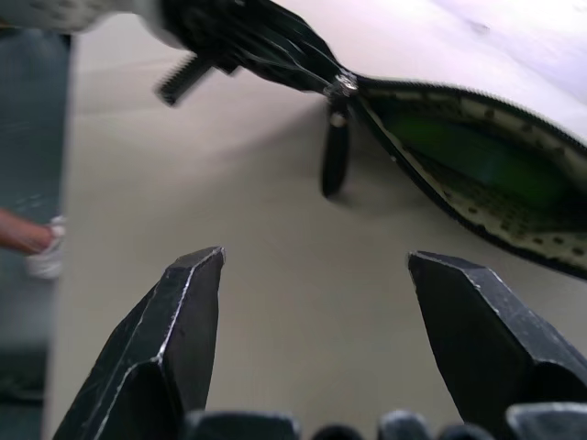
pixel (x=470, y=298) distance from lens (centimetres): 7.1
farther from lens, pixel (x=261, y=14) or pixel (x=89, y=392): pixel (x=261, y=14)
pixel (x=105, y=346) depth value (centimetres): 6.1
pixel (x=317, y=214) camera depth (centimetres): 18.4
